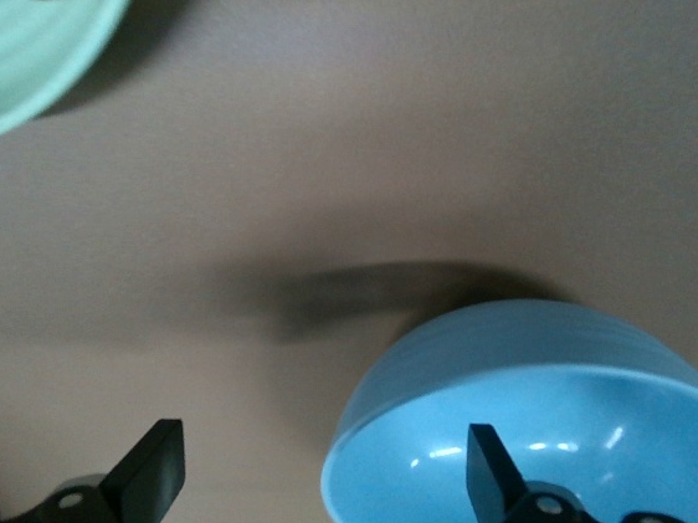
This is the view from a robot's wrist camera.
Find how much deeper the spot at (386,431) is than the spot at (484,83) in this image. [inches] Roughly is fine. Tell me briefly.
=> Close to 2 inches.
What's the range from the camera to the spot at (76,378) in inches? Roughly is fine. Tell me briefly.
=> 9 inches from the camera.
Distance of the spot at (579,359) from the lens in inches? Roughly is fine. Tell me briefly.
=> It's about 5 inches away.
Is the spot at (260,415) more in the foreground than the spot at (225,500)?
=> Yes.
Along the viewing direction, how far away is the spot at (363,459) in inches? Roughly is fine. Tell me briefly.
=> Around 7 inches.
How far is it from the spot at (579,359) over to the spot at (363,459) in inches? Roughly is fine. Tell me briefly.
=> It's about 4 inches.
